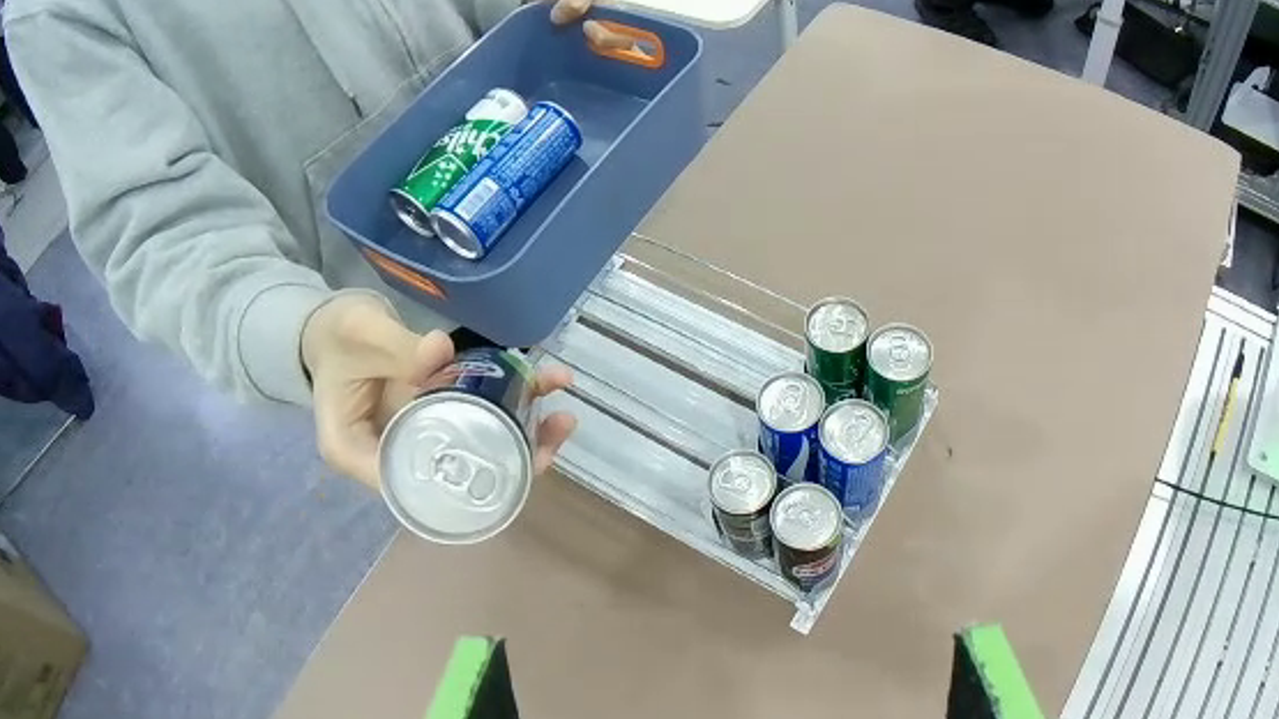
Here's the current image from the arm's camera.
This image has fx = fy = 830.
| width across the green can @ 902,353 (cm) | 5 |
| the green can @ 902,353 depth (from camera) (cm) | 63 |
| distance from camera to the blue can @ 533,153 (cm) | 60 |
